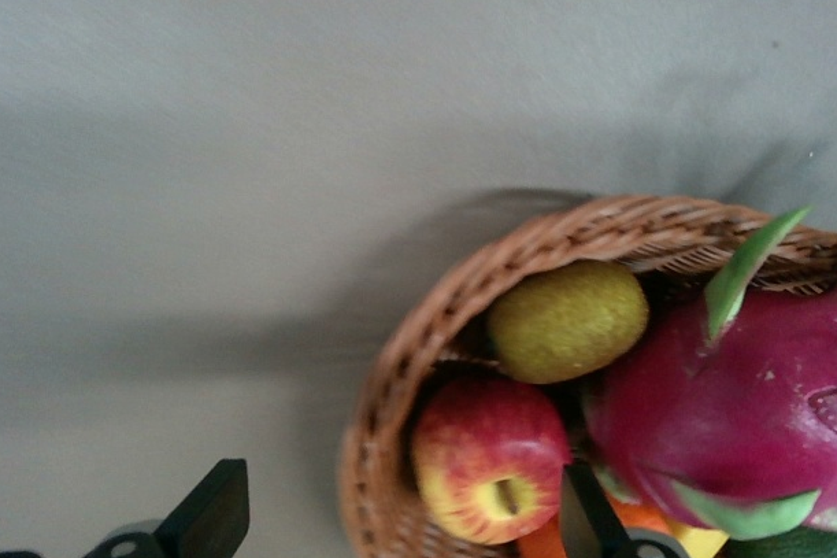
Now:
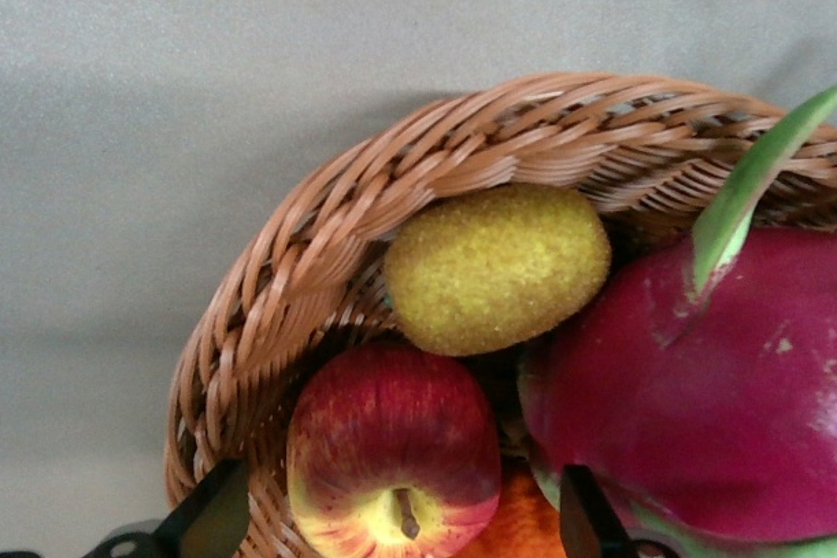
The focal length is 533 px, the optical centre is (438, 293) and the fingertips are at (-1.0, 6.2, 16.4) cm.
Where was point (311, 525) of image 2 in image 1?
[443, 507]
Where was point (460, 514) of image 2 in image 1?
[546, 497]
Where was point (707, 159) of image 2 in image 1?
[713, 245]
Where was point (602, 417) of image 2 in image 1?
[648, 424]
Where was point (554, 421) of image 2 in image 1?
[611, 428]
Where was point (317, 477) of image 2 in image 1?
[449, 472]
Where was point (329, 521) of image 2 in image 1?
[457, 504]
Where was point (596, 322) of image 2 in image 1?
[640, 359]
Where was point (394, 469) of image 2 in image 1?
[504, 466]
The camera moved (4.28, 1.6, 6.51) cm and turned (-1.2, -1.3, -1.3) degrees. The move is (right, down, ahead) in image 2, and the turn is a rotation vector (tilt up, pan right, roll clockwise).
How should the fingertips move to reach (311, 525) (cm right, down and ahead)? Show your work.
In image 1: (443, 507)
Lens distortion: small
Without the rotation = (443, 507) rotated by (1.2, 1.3, 1.3) degrees = (450, 494)
Disparity in x = 450 - 311 = 139 px
Pixels from centre = 450 - 438 = 12 px
Depth = (focal length * move right - pixels from centre * move ahead) / disparity = (533 * 4.28 - 12 * 6.51) / 139 = (2281.24 - 78.12) / 139 = 2203.12 / 139 = 15.8 cm
Right of the camera = (x - centre x) * depth / focal length = (311 - 438) * 15.8 / 533 = -3.8 cm
Down from the camera = (y - centre y) * depth / focal length = (525 - 293) * 15.8 / 533 = 6.9 cm
From the fingertips = (right, down, depth) - fingertips = (-3.8, 6.9, 15.8) - (-1.0, 6.2, 16.4) = (-2.8, 0.7, -0.6) cm
If I closed now, would that point be between the fingertips? maybe
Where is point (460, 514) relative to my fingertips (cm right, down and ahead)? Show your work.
In image 1: (546, 497)
Lens distortion: small
Without the rotation = (546, 497) rotated by (1.2, 1.3, 1.3) degrees = (553, 488)
Disparity in x = 553 - 460 = 93 px
Pixels from centre = 553 - 438 = 115 px
Depth = (focal length * move right - pixels from centre * move ahead) / disparity = (533 * 4.28 - 115 * 6.51) / 93 = (2281.24 - 748.65) / 93 = 1532.59 / 93 = 16.5 cm
Right of the camera = (x - centre x) * depth / focal length = (460 - 438) * 16.5 / 533 = 0.7 cm
Down from the camera = (y - centre y) * depth / focal length = (514 - 293) * 16.5 / 533 = 6.8 cm
From the fingertips = (right, down, depth) - fingertips = (0.7, 6.8, 16.5) - (-1.0, 6.2, 16.4) = (1.7, 0.6, 0.1) cm
If I closed now, would that point be between the fingertips? yes
